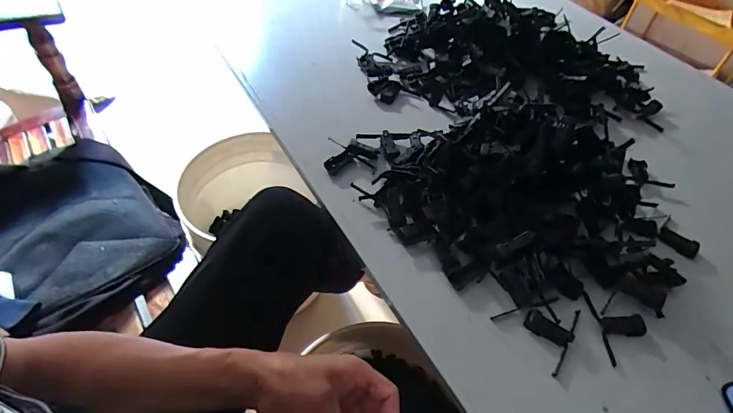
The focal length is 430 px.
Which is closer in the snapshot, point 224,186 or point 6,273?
point 6,273

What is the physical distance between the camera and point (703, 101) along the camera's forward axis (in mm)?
710

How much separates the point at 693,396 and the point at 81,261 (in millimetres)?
894

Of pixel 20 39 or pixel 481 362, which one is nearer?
pixel 481 362

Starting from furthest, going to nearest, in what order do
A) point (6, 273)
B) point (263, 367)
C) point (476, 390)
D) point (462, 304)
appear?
point (6, 273), point (462, 304), point (476, 390), point (263, 367)

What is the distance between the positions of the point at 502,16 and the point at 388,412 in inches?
25.35

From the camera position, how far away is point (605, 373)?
1.411 feet

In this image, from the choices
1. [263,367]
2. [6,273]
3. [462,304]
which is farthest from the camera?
[6,273]

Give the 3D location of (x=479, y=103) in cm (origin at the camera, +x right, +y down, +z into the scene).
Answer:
(14.5, -13.2, 54.8)

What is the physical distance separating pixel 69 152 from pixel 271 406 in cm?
84.0

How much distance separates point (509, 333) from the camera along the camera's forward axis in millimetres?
456

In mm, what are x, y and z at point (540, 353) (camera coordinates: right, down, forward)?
(181, 152, 441)

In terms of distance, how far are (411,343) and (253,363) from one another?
38.1 centimetres

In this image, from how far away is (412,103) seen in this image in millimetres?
714

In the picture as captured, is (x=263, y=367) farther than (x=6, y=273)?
No

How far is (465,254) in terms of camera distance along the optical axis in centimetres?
50.3

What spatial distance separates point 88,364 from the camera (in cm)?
35.8

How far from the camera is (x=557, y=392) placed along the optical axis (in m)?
0.417

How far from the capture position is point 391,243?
0.524 m

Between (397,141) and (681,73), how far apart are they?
549 millimetres

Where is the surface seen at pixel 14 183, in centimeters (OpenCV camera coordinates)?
(-70.6, -4.7, 85.2)

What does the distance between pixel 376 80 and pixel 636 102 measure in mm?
440

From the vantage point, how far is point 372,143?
2.032 feet
